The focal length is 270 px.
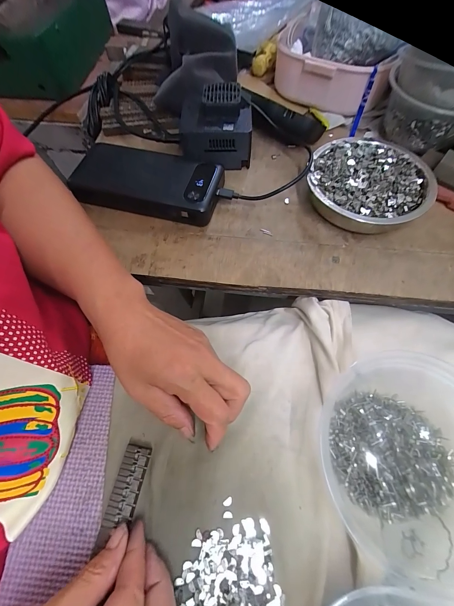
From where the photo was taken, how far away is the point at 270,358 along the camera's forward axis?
9.55 inches

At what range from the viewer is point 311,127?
30.4 centimetres

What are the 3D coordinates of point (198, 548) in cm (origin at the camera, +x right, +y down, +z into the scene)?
(-2.0, 17.2, 18.8)

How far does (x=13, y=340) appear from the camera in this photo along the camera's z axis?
16.2 cm

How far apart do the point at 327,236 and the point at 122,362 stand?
0.222 metres

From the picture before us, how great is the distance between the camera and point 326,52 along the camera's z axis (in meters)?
0.297

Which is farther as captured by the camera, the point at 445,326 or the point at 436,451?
the point at 445,326

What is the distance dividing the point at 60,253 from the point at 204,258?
122mm

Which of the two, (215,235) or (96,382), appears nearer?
(96,382)

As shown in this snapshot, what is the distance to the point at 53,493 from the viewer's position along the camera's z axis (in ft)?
0.674

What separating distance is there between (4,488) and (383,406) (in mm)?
293

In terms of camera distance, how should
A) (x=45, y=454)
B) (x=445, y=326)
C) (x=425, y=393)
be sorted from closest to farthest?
(x=45, y=454) → (x=425, y=393) → (x=445, y=326)

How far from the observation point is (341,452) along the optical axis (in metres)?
0.213

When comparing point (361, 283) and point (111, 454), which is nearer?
point (111, 454)

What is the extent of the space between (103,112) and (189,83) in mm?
123

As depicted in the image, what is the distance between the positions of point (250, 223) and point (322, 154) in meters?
0.107

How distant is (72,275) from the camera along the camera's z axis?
0.209 m

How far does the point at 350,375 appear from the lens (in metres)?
0.237

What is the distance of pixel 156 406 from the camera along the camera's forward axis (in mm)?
198

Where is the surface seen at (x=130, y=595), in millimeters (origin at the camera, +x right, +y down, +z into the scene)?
(-53, 160, 146)

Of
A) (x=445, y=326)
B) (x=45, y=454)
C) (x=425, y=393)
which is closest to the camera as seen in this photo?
(x=45, y=454)

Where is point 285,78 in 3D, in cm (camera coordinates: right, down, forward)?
(7.4, -28.5, 33.9)

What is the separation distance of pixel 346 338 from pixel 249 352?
0.294ft
